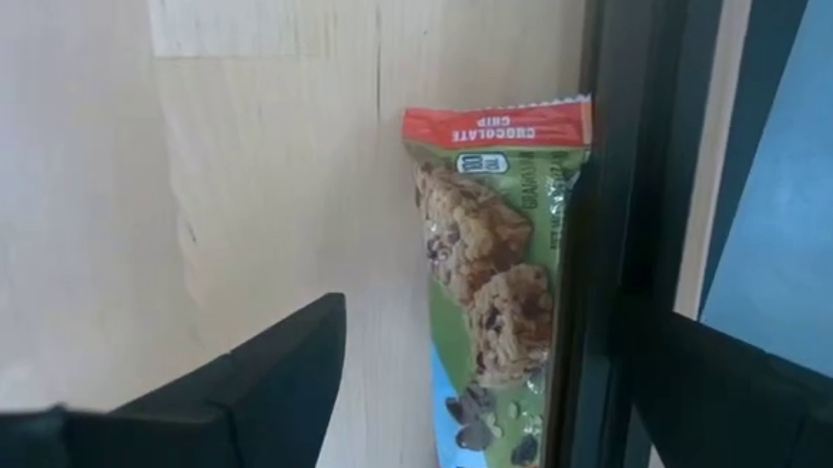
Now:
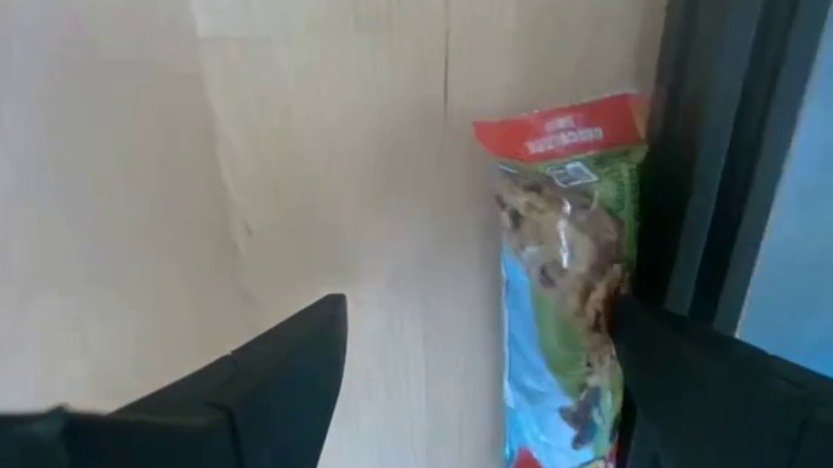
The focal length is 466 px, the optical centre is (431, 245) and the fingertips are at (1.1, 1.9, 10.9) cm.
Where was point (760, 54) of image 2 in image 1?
[665, 53]
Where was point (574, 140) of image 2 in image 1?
[502, 136]
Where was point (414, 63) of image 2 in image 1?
[348, 75]
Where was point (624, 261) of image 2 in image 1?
[537, 265]
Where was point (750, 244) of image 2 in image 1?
[673, 248]
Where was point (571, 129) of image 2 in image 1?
[502, 126]
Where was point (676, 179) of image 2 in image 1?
[590, 181]
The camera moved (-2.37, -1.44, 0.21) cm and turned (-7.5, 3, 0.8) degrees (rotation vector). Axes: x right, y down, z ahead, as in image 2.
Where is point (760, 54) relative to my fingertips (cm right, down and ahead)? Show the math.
In image 1: (665, 53)
Lens distortion: small
Without the rotation = (665, 53) rotated by (7.5, -3, -0.8) degrees = (646, -20)
Shift in x = 646 - 760 = -114 px
Pixels from centre = 646 - 431 = 215 px
Depth = (focal length * move right - pixels from centre * move ahead) / shift = (466 * (-2.37) - 215 * 0.21) / (-114) = (-1104.42 - 45.15) / (-114) = -1149.57 / (-114) = 10.1 cm
Right of the camera ~ 7.3 cm
Down from the camera ~ -4.2 cm
From the fingertips = (right, down, depth) - fingertips = (7.3, -4.2, 10.1) - (1.1, 1.9, 10.9) = (6.2, -6.1, -0.8) cm
Between the fingers? no
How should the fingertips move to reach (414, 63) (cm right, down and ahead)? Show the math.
In image 1: (348, 75)
Lens distortion: small
Without the rotation = (348, 75) rotated by (7.5, -3, -0.8) degrees = (314, 1)
Shift in x = 314 - 414 = -100 px
Pixels from centre = 314 - 431 = -117 px
Depth = (focal length * move right - pixels from centre * move ahead) / shift = (466 * (-2.37) - (-117) * 0.21) / (-100) = (-1104.42 - (-24.57)) / (-100) = -1079.85 / (-100) = 10.8 cm
Right of the camera = (x - centre x) * depth / focal length = (414 - 431) * 10.8 / 466 = -0.4 cm
Down from the camera = (y - centre y) * depth / focal length = (63 - 245) * 10.8 / 466 = -4.2 cm
From the fingertips = (right, down, depth) - fingertips = (-0.4, -4.2, 10.8) - (1.1, 1.9, 10.9) = (-1.5, -6.1, -0.1) cm
Between the fingers? no
